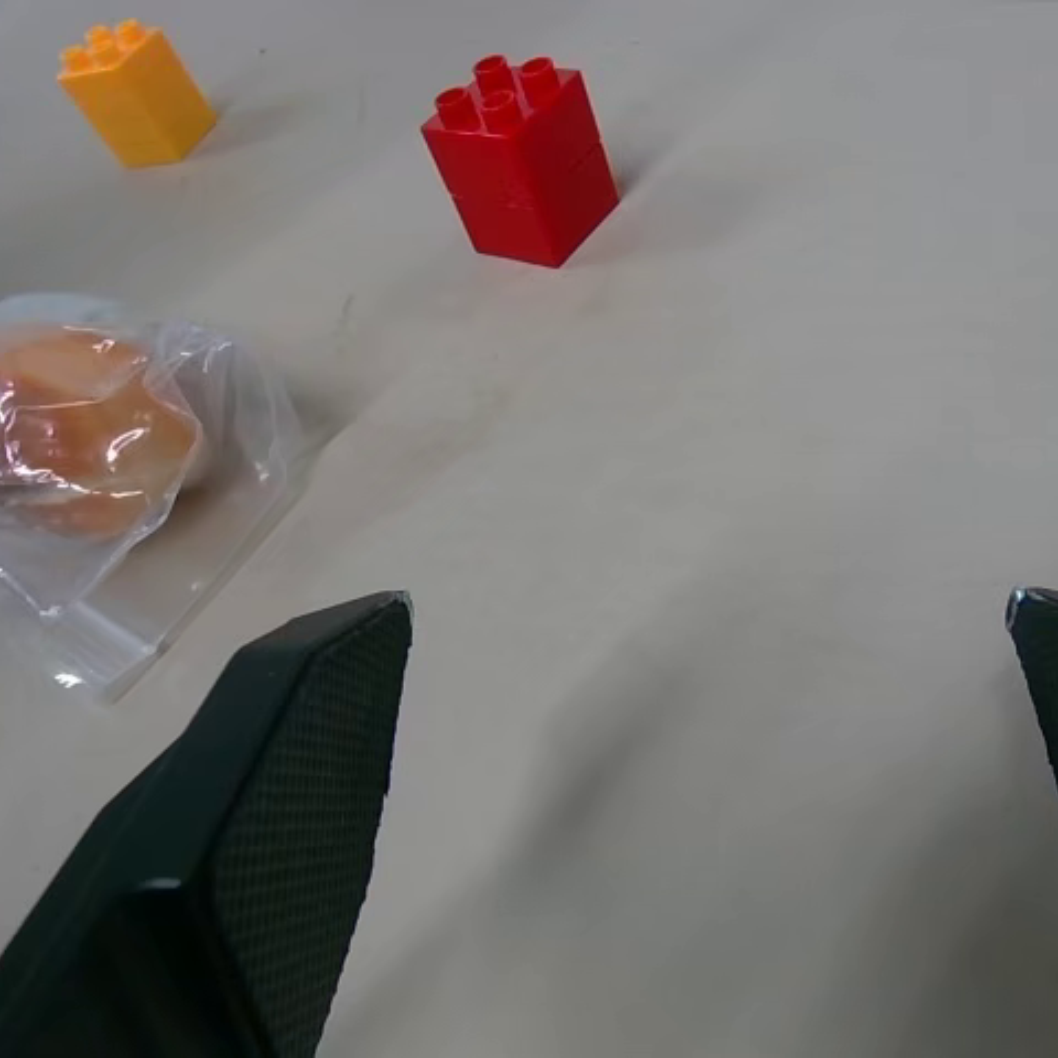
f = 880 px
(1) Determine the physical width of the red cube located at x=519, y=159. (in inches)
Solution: 1.6 inches.
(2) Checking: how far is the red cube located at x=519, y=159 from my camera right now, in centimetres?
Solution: 20.8 centimetres.
